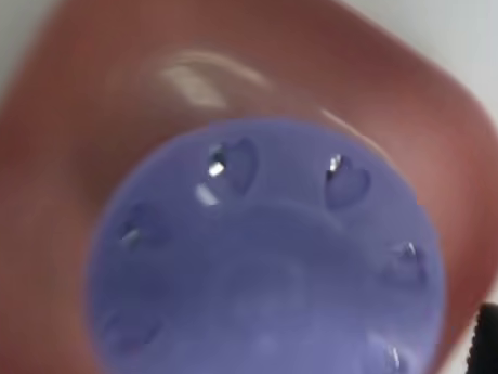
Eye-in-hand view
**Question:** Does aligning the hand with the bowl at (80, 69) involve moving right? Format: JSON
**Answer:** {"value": false}

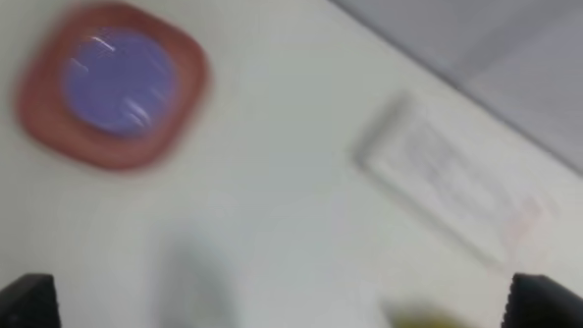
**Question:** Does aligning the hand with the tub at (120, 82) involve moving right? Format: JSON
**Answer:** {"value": false}

